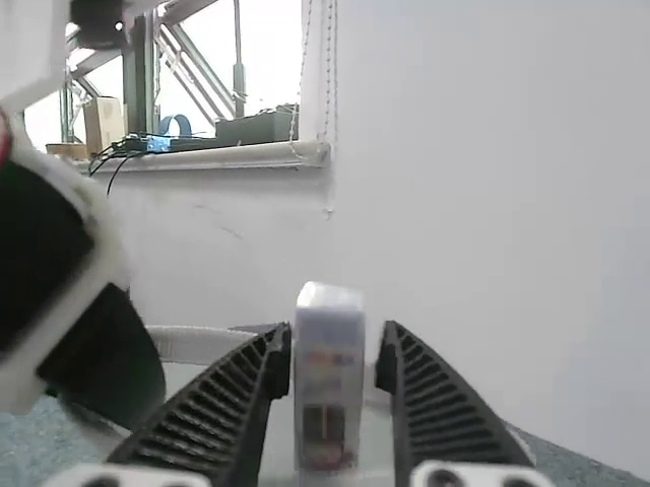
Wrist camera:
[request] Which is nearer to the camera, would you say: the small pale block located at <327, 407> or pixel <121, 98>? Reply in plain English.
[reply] The small pale block located at <327, 407> is the nearer one.
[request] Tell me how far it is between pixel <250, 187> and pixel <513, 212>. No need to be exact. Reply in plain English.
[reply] Roughly 43 centimetres in a straight line.
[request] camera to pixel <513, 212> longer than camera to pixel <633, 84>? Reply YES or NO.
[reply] YES
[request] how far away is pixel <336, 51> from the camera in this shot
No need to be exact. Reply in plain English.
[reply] Depth: 58 centimetres.
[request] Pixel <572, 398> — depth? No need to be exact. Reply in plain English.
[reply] 38 centimetres.
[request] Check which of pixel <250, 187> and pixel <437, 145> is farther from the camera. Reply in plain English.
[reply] Pixel <250, 187> is further.
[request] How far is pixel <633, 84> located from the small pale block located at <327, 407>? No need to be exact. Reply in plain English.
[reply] My estimate is 36 centimetres.
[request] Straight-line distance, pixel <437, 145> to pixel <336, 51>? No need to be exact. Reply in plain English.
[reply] roughly 21 centimetres
